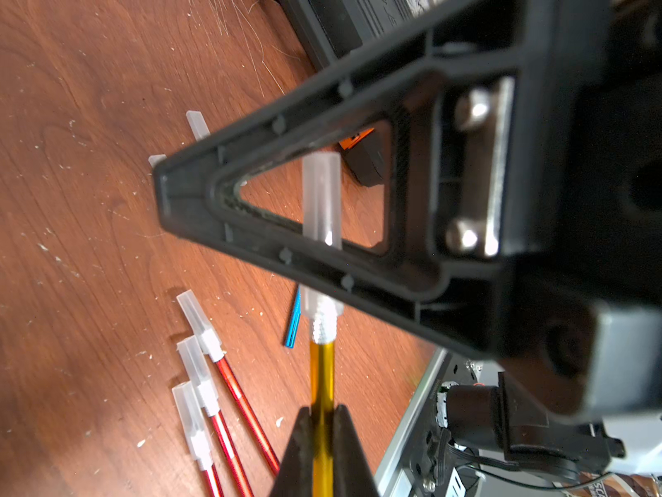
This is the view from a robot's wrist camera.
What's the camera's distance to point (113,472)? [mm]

Approx. 137 mm

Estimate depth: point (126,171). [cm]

Approx. 18 cm

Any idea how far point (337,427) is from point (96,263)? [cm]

Approx. 16 cm

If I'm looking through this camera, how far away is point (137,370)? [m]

Approx. 0.16 m

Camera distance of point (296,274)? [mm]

Approx. 67 mm

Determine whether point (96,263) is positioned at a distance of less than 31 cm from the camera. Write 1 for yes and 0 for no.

1

